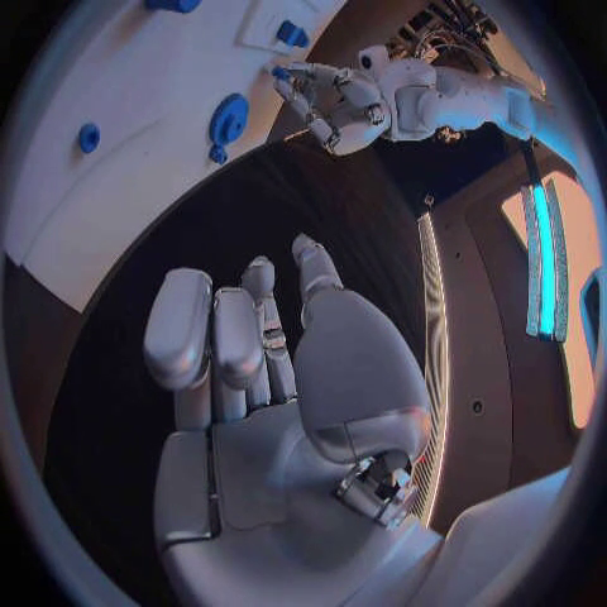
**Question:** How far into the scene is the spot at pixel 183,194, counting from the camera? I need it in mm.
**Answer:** approx. 181 mm

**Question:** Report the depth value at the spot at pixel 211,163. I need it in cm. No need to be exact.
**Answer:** approx. 19 cm

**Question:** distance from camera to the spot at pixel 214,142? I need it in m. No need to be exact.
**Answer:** approx. 0.16 m

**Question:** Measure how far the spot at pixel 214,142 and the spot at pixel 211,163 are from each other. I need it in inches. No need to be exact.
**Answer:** approx. 2 in

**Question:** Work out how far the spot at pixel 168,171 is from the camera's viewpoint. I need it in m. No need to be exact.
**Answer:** approx. 0.13 m

